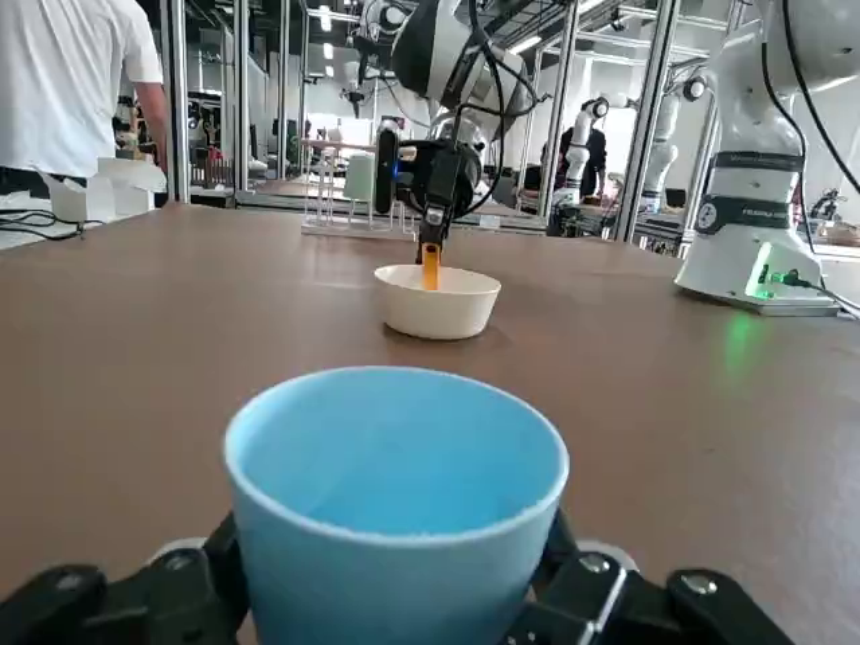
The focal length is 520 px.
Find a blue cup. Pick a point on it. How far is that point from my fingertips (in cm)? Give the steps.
Where the fingertips would meet: at (404, 499), depth ≈ 15.6 cm
Blue cup: at (395, 489), depth ≈ 15.8 cm
Forward = object depth - fingertip depth = 15.8 - 15.6 = 0.2 cm
Right of the fingertips ≈ -0.3 cm
Down from the fingertips ≈ -0.2 cm
Distance = sqrt(forward^2 + right^2 + down^2) = sqrt(0.2^2 + (-0.3)^2 + (-0.2)^2) = 0.4 cm
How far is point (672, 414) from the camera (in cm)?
35.8
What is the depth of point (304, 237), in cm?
97.1
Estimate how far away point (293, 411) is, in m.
0.138
